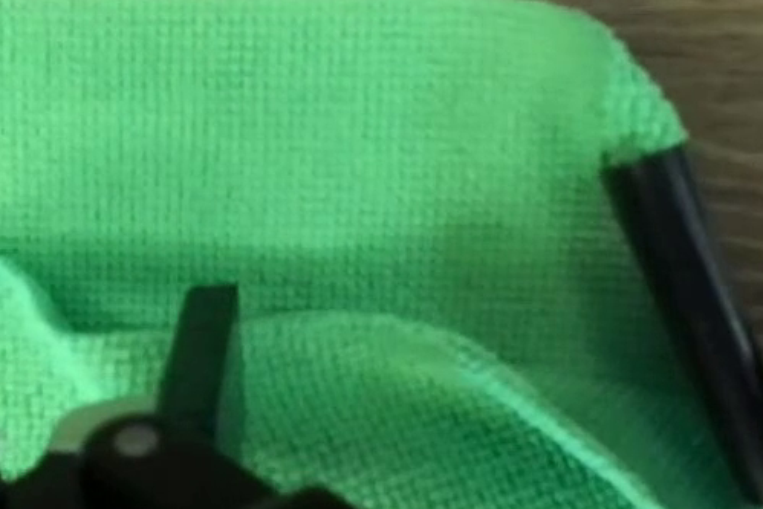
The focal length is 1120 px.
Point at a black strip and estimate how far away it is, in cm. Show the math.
Position in the image: (711, 323)
Edges: (674, 346), (744, 320)
Span in the image = sqrt((744 - 674)^2 + (346 - 320)^2) = 75 px
Actual span: about 1.1 cm
Depth = focal length * actual span / span in the image = 1120 * 1.1 / 75 = 16.4 cm
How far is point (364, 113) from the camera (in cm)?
17.7
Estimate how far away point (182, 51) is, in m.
0.177
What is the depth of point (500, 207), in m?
0.174
